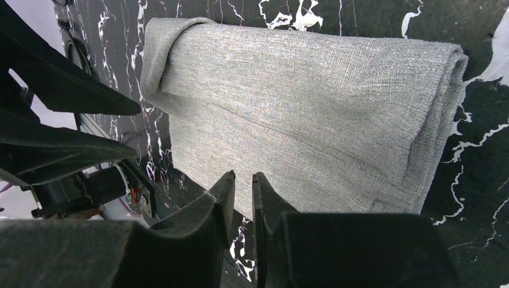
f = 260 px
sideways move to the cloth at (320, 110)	48 mm right
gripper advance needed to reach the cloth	36 mm
